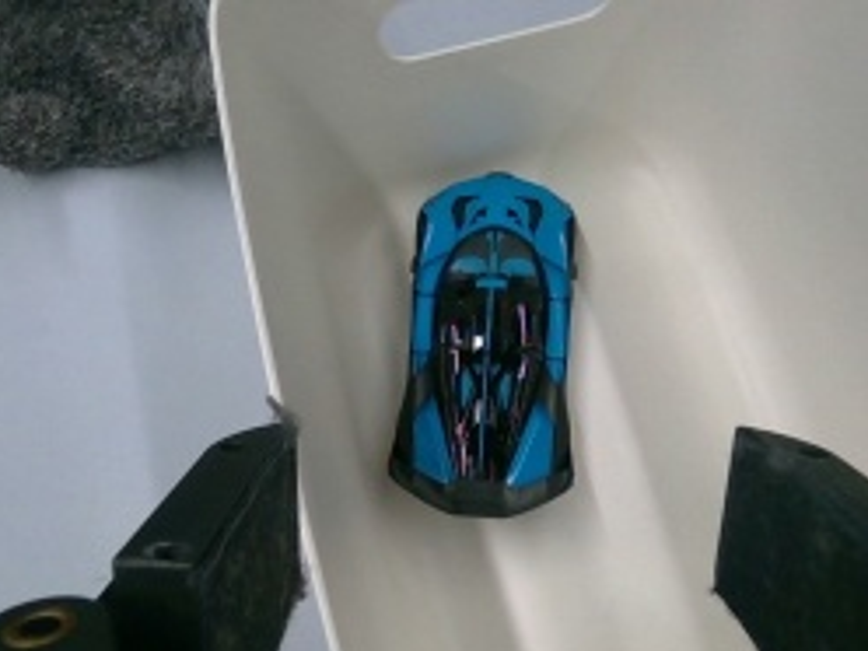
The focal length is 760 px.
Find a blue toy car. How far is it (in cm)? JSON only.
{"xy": [488, 344], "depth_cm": 29.5}
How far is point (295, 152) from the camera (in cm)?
26.8
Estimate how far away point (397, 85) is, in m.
0.283
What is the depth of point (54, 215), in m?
0.357
